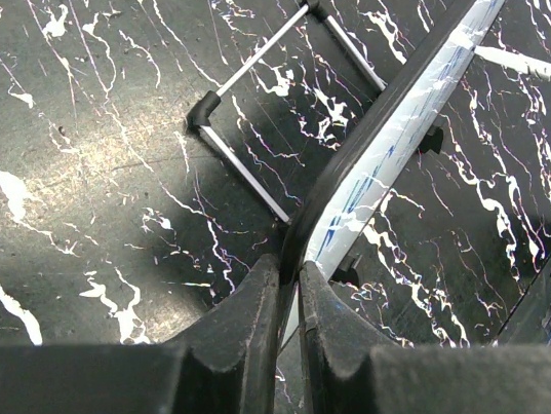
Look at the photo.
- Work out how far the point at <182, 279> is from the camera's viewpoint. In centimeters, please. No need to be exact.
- Approx. 29 cm
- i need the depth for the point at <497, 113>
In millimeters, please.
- Approx. 463 mm
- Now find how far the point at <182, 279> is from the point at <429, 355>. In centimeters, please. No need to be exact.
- Approx. 27 cm
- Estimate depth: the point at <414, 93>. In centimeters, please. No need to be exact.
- Approx. 14 cm
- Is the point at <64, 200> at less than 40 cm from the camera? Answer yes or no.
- Yes
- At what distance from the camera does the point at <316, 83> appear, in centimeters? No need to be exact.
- Approx. 35 cm
